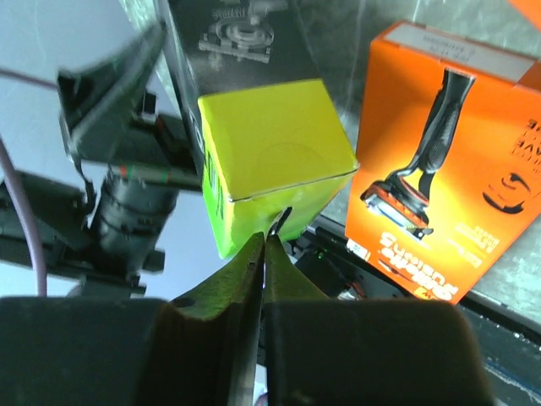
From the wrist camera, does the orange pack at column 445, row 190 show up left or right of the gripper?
right
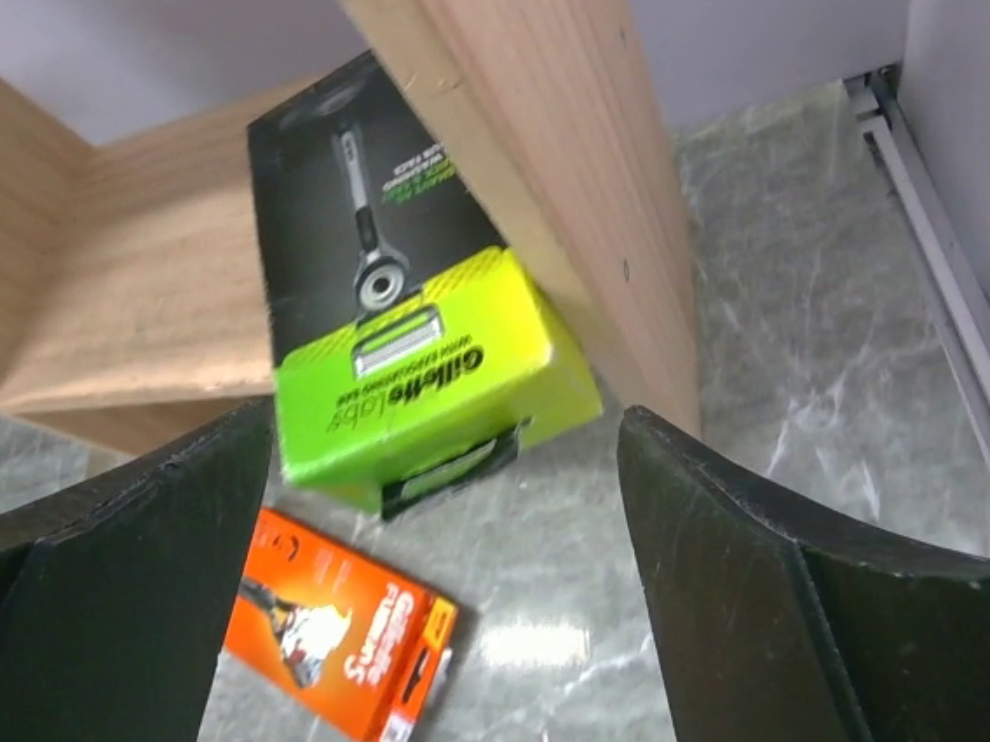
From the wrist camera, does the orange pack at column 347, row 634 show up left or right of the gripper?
left
